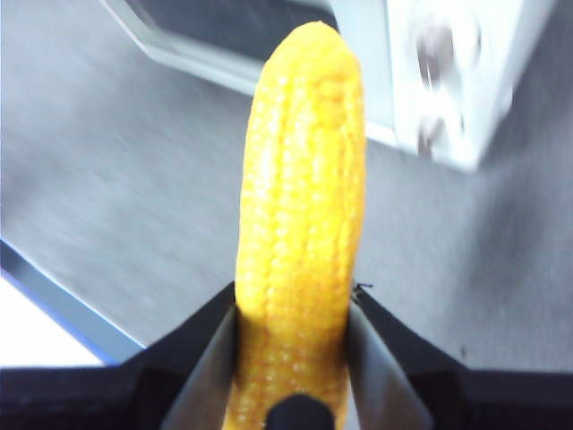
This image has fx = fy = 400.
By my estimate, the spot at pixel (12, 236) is 17.6 in from the camera.
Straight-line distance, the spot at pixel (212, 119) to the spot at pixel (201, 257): 6.0 in.
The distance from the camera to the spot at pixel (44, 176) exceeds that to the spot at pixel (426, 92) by 8.4 in.
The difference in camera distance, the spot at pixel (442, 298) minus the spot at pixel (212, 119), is -4.6 in.
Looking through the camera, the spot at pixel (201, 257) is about 15.0 in away.
